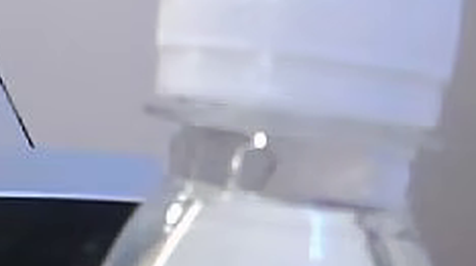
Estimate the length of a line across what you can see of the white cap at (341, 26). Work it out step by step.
Real span: about 3.0 cm
Edges: (162, 5), (457, 40)
Apparent span = sqrt((457 - 162)^2 + (40 - 5)^2) = 297 px
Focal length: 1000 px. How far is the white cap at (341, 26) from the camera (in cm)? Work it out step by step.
Distance from the camera = focal length * real span / apparent span = 1000 * 3.0 / 297 = 10.1 cm
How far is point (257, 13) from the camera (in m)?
0.095
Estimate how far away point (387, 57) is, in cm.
9.6
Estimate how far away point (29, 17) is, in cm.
123.6
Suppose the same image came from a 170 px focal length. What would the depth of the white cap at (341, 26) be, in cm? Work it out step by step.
Distance from the camera = focal length * real span / apparent span = 170 * 3.0 / 297 = 1.7 cm
